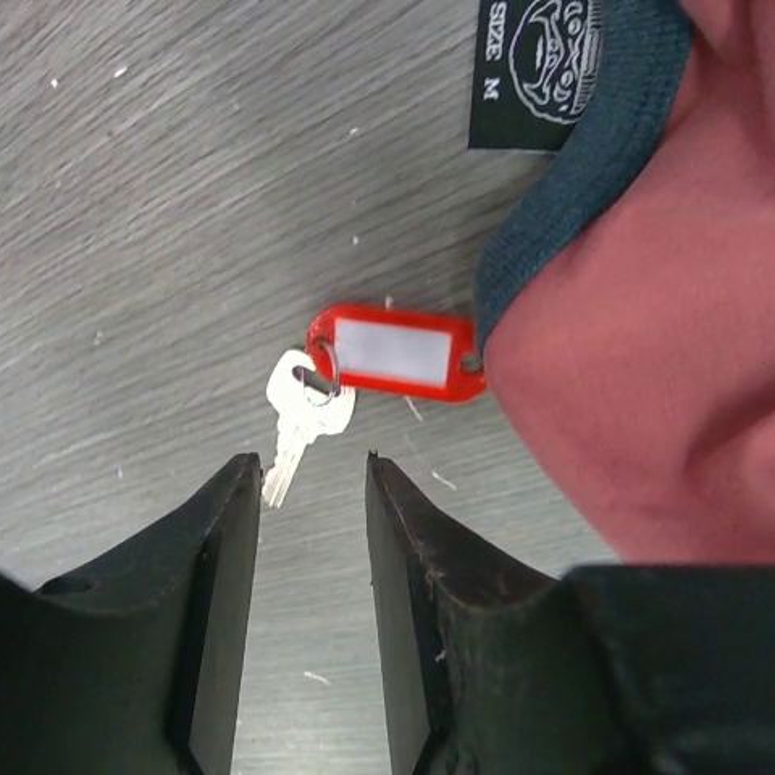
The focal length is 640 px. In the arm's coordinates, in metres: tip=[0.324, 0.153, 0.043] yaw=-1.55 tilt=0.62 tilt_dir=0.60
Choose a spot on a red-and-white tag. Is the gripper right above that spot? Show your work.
Red-and-white tag: pixel (388, 351)
Spot straight below the gripper: (351, 424)
Gap right in the image ~ 0.010 m
Gap up in the image ~ 0.024 m
Image right, in the arm's axes = (cos(yaw), sin(yaw)) = (cos(-1.55), sin(-1.55)) = (0.021, -1.000)
Image up, in the arm's axes = (-sin(yaw), cos(yaw)) = (1.000, 0.021)
Move = gap right * image right + gap up * image up = 0.010 * (0.021, -1.000) + 0.024 * (1.000, 0.021) = (0.024, -0.009) m
Target = tip + move = (0.324, 0.153) + (0.024, -0.009) = (0.348, 0.144) m
Distance to move = sqrt(0.024**2 + (-0.009)**2) = 0.026 m
Lined up (within 0.02 m)? 0.026 >= 0.02, so no
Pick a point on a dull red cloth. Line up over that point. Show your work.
Dull red cloth: pixel (669, 362)
Spot straight below the gripper: (351, 424)
Gap right in the image ~ 0.072 m
Gap up in the image ~ 0.031 m
Image right, in the arm's axes = (cos(yaw), sin(yaw)) = (cos(-1.55), sin(-1.55)) = (0.021, -1.000)
Image up, in the arm's axes = (-sin(yaw), cos(yaw)) = (1.000, 0.021)
Move = gap right * image right + gap up * image up = 0.072 * (0.021, -1.000) + 0.031 * (1.000, 0.021) = (0.033, -0.071) m
Target = tip + move = (0.324, 0.153) + (0.033, -0.071) = (0.357, 0.082) m
Distance to move = sqrt(0.033**2 + (-0.071)**2) = 0.078 m
Already lined up (within 0.02 m)? 0.078 >= 0.02, so no
